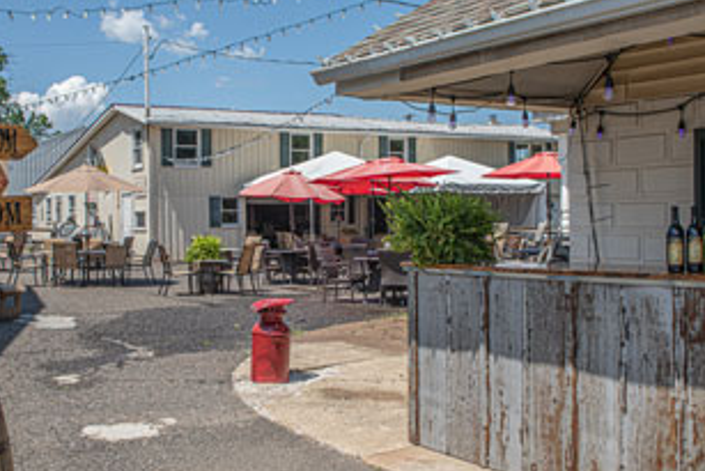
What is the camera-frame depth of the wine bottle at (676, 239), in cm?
424.6
